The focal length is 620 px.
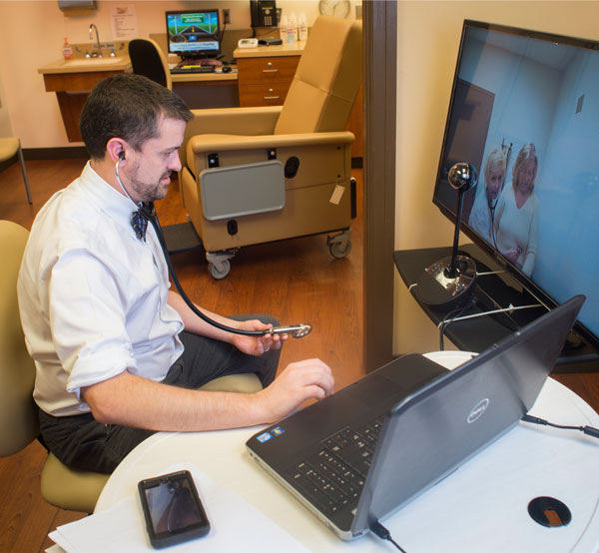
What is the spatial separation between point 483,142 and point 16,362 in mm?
1072

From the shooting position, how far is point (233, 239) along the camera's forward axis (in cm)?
285

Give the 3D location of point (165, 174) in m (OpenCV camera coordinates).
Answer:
(-0.26, -0.20, 1.21)

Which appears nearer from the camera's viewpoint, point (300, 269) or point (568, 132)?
point (568, 132)

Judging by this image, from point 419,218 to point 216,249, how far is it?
1222mm

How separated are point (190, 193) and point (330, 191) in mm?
676

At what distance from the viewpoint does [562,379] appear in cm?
204

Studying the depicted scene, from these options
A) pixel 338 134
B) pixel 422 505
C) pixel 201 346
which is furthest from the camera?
pixel 338 134

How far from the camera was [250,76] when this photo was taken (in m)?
4.16

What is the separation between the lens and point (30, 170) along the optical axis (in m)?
4.66

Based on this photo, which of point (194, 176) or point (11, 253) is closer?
point (11, 253)

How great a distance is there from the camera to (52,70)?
13.9ft

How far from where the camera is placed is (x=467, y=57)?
1451mm

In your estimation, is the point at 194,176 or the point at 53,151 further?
the point at 53,151

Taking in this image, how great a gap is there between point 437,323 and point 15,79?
178 inches

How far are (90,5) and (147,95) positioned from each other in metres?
3.91

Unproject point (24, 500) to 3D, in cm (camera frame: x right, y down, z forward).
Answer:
(-75, 61, 167)

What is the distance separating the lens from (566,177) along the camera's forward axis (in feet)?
3.61

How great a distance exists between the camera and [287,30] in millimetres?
4395

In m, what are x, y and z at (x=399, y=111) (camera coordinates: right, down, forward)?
(0.28, -0.46, 1.73)

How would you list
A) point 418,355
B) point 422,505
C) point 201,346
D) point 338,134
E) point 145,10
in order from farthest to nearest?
point 145,10
point 338,134
point 201,346
point 418,355
point 422,505

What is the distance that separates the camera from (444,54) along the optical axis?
1669 millimetres

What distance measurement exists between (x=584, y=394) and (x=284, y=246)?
5.78 ft
